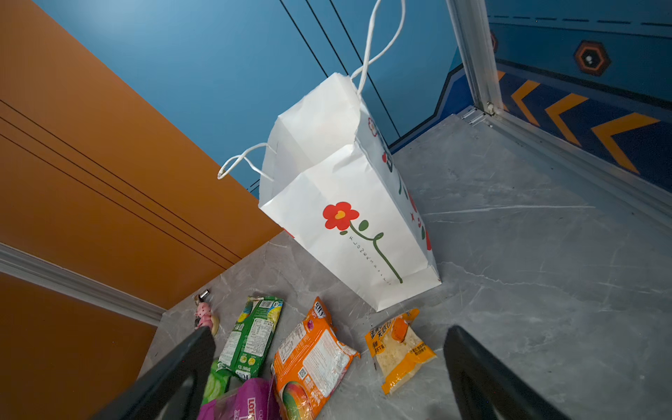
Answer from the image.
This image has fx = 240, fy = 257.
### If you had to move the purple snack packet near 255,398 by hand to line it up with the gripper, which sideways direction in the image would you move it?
right

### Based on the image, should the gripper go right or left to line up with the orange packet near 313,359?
left

